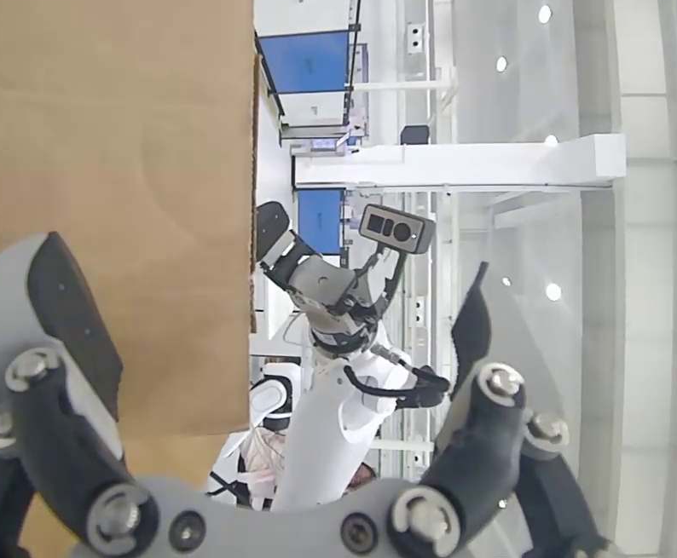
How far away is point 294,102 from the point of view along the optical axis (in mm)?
5065

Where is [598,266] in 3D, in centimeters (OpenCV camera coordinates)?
(288.3, -15.1, 495.1)

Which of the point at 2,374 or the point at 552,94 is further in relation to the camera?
the point at 552,94

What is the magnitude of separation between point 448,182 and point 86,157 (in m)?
5.924

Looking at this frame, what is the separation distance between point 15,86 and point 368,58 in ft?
20.295

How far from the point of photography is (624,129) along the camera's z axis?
4296mm

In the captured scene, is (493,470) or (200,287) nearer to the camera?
(493,470)

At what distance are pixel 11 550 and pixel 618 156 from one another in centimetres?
533.1

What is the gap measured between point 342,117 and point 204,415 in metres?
5.823

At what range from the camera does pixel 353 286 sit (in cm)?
34.3

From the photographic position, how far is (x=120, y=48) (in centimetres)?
12.1

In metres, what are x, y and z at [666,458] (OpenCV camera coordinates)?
(3.287, 1.813, 4.505)

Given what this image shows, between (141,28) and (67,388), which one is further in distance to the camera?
(141,28)

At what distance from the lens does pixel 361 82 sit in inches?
219.56

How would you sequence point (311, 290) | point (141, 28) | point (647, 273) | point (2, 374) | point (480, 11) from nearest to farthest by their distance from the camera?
point (2, 374)
point (141, 28)
point (311, 290)
point (647, 273)
point (480, 11)

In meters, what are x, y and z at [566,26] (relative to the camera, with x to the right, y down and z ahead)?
(2.547, -2.808, 4.590)

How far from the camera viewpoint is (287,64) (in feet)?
13.510

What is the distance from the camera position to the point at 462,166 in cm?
560.0

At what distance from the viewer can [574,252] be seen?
206.66 inches

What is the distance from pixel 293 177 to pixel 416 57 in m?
2.412

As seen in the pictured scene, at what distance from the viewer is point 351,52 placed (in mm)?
3948

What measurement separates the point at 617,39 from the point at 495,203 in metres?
2.585

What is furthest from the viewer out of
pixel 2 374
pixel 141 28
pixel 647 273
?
pixel 647 273
